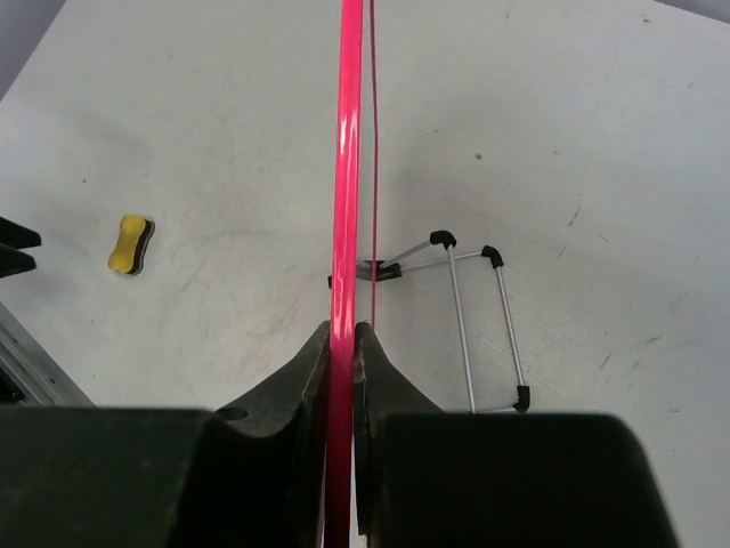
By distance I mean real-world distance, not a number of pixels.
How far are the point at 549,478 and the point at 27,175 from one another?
2.680ft

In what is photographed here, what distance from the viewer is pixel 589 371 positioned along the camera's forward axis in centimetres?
39.5

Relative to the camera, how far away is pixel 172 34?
24.28 inches

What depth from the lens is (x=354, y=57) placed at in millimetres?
126

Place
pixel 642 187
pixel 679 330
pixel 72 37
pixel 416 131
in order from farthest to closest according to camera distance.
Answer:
pixel 72 37 → pixel 416 131 → pixel 642 187 → pixel 679 330

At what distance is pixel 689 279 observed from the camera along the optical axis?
0.385 metres

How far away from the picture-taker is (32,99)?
0.678 m

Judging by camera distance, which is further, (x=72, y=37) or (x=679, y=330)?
(x=72, y=37)

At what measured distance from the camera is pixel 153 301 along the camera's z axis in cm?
54.3

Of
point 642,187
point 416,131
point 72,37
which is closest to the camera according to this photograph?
point 642,187

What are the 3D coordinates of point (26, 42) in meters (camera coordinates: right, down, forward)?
(-0.550, -0.386, 0.719)

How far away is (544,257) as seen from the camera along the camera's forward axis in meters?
0.423

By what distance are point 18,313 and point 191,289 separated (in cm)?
28.0

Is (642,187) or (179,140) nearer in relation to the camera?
(642,187)

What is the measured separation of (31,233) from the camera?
488 mm

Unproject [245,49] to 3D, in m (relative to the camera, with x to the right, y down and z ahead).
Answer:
(-0.155, -0.299, 0.574)

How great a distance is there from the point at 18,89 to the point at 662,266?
90.5 centimetres

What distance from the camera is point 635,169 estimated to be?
1.355 feet

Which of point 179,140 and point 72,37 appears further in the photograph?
point 72,37

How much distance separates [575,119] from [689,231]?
14.8 centimetres

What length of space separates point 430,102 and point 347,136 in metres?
0.403

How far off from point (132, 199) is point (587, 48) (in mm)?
563

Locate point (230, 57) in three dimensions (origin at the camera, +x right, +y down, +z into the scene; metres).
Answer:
(-0.175, -0.291, 0.579)
